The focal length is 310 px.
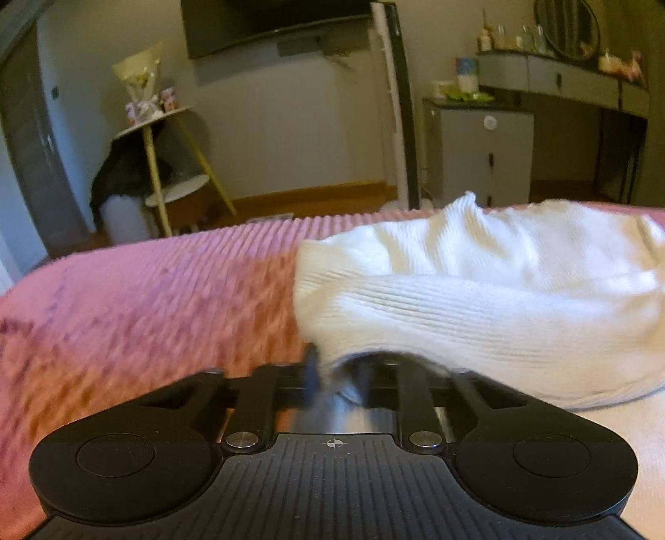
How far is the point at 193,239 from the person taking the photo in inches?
14.71

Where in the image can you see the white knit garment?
[478,299]

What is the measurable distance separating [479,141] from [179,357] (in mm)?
1177

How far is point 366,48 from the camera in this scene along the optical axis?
1203 mm

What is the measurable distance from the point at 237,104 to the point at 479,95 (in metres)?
1.19

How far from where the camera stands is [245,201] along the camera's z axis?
5.726 ft

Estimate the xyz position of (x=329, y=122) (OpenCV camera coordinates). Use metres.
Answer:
(-0.014, -0.780, 1.458)

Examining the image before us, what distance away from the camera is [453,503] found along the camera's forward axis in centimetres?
4.2

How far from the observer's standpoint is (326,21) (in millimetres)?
1067

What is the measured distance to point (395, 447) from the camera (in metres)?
0.06

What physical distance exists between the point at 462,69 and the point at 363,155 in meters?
0.70

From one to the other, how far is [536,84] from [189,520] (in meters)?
1.35

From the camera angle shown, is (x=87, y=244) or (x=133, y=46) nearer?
(x=133, y=46)

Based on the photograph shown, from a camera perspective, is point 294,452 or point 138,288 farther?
point 138,288

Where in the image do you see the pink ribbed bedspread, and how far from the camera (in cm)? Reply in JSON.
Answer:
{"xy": [146, 299], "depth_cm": 27.8}

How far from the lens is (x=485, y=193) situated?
3.686 feet

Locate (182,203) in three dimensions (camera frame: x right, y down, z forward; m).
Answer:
(-0.779, -0.375, 1.454)

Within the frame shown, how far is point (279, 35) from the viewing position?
1.18m

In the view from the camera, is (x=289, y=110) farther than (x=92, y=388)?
Yes
